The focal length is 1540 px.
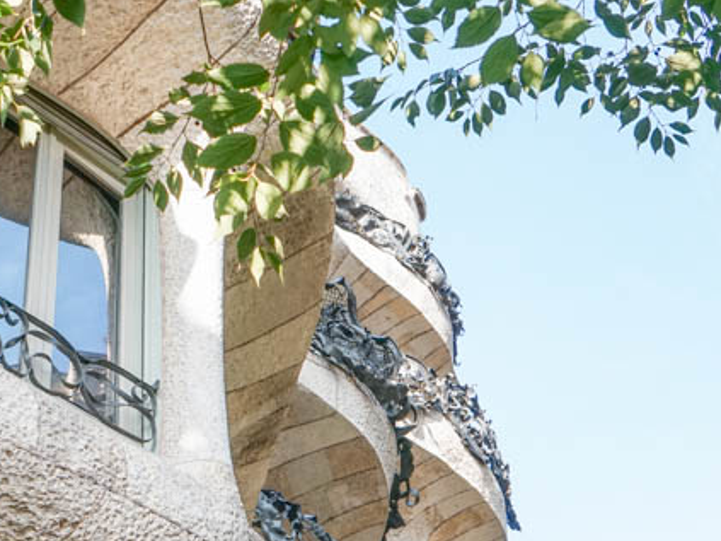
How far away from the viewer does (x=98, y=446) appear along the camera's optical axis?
210 inches

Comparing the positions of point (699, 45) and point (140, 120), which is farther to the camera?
point (140, 120)

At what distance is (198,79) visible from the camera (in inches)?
157

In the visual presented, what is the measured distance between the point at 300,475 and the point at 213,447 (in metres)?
7.39

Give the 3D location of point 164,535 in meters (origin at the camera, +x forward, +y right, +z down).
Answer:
(5.37, -0.69, 0.93)

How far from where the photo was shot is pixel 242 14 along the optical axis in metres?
7.28

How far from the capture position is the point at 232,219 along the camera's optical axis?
4.13m

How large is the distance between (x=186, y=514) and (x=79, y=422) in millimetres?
521

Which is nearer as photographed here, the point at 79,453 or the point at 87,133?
the point at 79,453

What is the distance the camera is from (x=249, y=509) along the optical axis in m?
9.50

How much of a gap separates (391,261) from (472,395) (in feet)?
5.70

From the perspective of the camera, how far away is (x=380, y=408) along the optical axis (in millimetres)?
13778

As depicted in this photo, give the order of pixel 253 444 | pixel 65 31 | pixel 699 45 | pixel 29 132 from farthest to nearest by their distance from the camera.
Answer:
1. pixel 253 444
2. pixel 65 31
3. pixel 699 45
4. pixel 29 132

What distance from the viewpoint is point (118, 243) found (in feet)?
22.5

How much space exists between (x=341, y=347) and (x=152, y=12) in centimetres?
655

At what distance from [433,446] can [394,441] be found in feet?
7.25

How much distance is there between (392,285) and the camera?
672 inches

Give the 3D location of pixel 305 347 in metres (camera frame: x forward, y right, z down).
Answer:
(8.75, -0.31, 0.44)

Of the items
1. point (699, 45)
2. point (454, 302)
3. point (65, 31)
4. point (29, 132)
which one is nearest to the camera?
point (29, 132)

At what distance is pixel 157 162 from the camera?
7326 mm

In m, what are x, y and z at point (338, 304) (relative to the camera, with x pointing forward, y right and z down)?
(13.84, -0.20, 0.31)

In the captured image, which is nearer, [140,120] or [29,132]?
[29,132]

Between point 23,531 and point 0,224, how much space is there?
1725 mm
